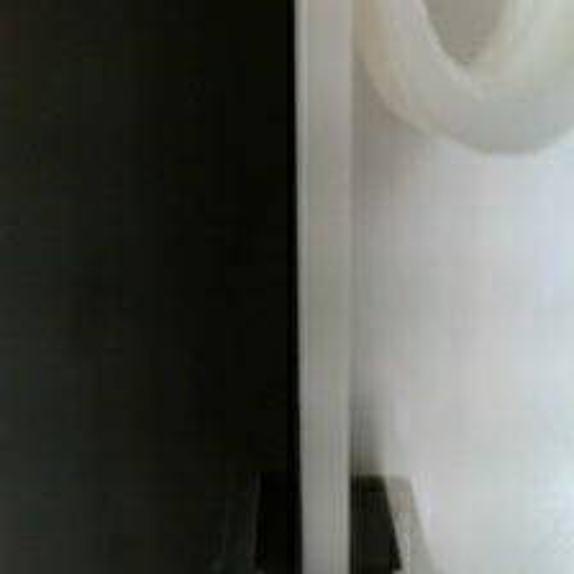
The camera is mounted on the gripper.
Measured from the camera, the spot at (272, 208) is 100 millimetres away.
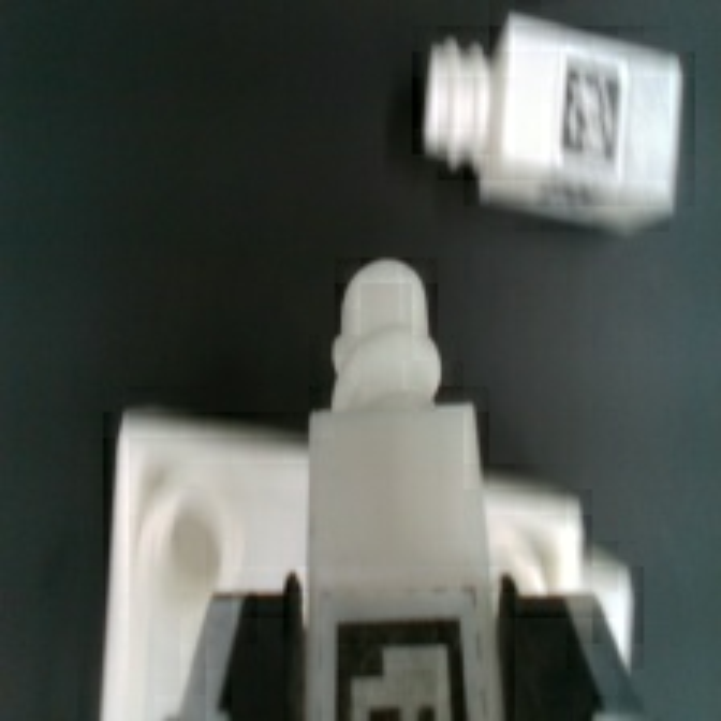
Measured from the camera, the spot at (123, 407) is 206 millimetres away.
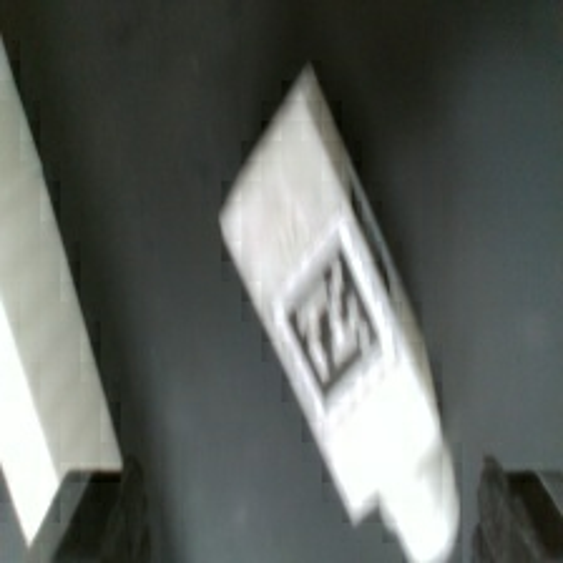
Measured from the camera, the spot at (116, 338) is 152 millimetres away.
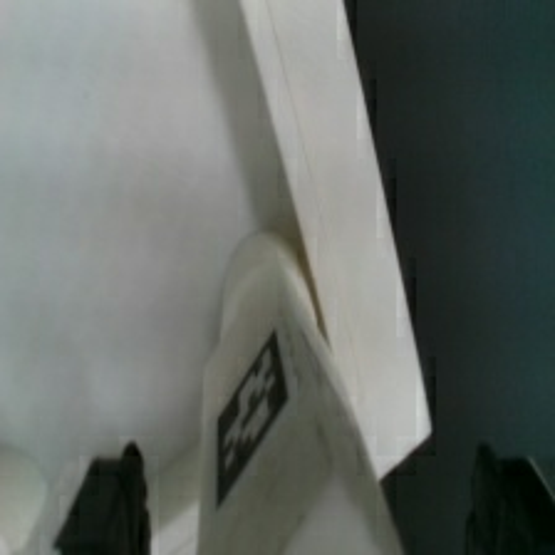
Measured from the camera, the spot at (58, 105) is 136 millimetres away.
